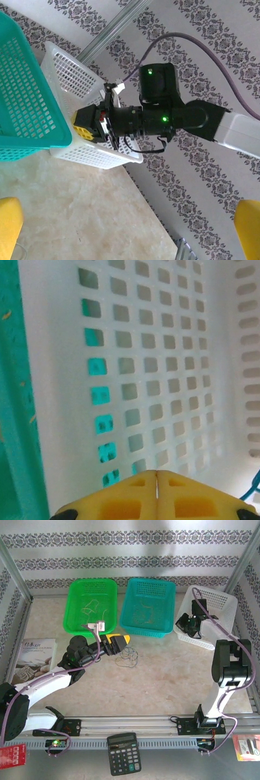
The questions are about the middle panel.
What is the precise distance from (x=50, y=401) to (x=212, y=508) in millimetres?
58

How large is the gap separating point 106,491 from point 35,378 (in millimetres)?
42

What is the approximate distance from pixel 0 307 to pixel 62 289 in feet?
0.735

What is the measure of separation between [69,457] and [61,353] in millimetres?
34

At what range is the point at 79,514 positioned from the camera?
0.063 meters

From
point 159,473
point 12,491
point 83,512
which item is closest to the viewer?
point 83,512

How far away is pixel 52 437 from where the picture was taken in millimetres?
82

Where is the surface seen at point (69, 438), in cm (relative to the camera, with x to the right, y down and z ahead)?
(-2.0, 1.6, 8.4)

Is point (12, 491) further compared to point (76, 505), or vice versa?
point (12, 491)

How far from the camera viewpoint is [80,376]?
0.295ft

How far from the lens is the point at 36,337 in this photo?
82 mm

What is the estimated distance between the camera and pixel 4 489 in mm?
304

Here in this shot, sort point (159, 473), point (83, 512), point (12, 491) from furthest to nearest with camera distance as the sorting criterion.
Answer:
point (12, 491) → point (159, 473) → point (83, 512)

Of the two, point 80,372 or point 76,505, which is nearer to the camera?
point 76,505

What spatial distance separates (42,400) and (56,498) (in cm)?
3.2

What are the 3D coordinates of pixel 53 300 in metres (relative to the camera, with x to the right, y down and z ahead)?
(-0.025, -0.030, 0.084)

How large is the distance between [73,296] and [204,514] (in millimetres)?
82

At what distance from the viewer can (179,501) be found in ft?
0.226

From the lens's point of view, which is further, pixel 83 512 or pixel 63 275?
pixel 63 275

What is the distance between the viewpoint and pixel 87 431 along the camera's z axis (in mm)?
90

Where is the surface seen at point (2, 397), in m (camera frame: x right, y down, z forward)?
(-0.050, 0.003, 0.103)

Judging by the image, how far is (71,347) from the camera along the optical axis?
0.289 feet

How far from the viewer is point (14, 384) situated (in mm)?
106
